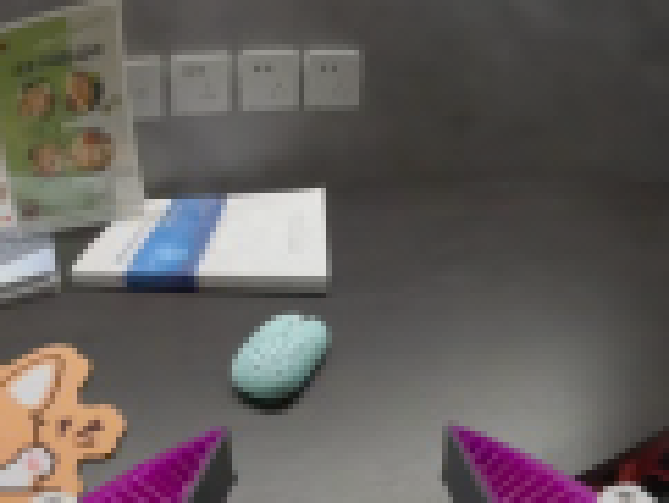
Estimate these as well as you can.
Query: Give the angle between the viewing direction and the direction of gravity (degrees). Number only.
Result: 64
